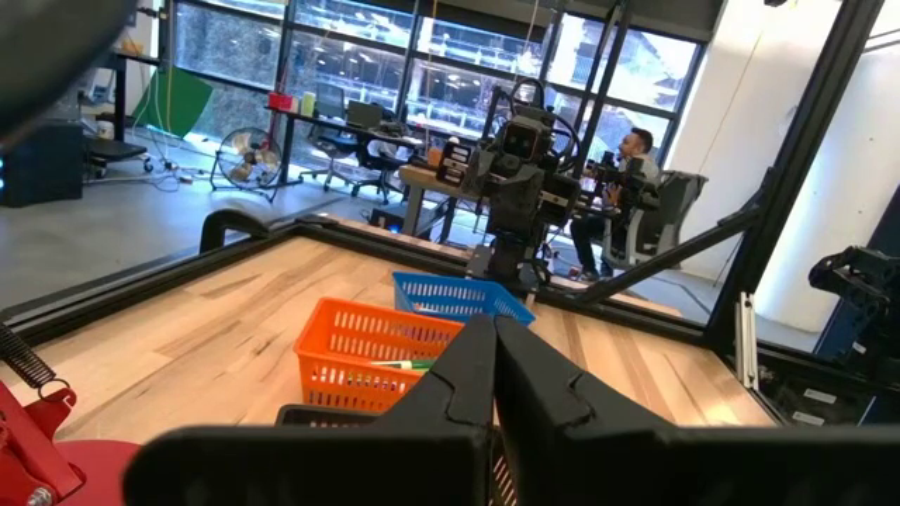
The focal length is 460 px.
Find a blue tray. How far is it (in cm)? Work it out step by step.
Pixel: (445, 297)
Endpoints: (395, 292), (523, 307)
Size in the image = √((523 − 395)² + (307 − 292)²) = 129 px
Actual size ≈ 16.0 cm
Depth = focal length × actual size ÷ size in the image = 460 × 16.0 ÷ 129 = 57.1 cm
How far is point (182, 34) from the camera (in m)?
4.170
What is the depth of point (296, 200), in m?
3.986
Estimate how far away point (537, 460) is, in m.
0.070
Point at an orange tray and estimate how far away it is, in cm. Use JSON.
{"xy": [355, 335], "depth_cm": 45.9}
